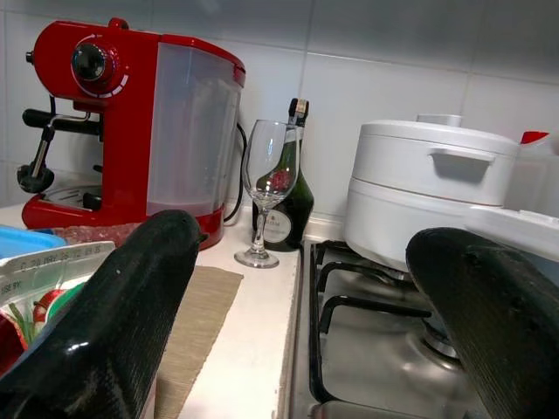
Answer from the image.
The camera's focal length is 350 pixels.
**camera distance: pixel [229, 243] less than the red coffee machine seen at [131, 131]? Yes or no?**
no

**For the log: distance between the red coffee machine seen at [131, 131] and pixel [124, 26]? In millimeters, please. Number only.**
191

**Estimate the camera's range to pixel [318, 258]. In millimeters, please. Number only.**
499

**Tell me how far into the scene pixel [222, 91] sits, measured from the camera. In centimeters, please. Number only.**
47.3

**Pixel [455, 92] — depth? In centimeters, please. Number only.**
60.2

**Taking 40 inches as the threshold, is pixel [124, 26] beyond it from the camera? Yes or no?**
no

